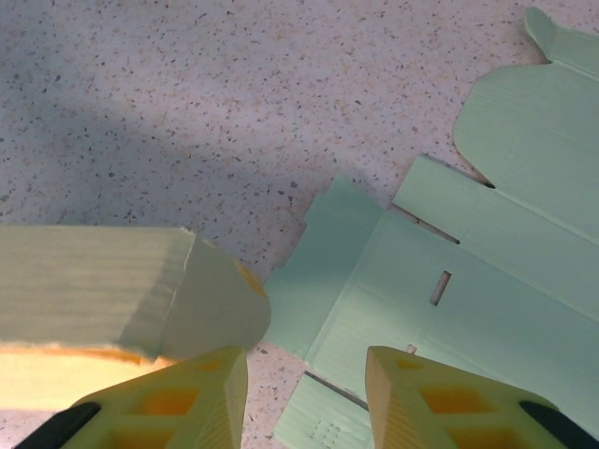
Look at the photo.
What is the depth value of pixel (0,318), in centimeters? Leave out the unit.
8

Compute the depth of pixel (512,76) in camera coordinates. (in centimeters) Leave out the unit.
24

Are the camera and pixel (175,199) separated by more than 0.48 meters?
No.

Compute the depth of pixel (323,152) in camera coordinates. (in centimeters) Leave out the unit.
22

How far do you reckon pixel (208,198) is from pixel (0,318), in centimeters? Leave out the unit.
14

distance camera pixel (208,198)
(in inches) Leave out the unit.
9

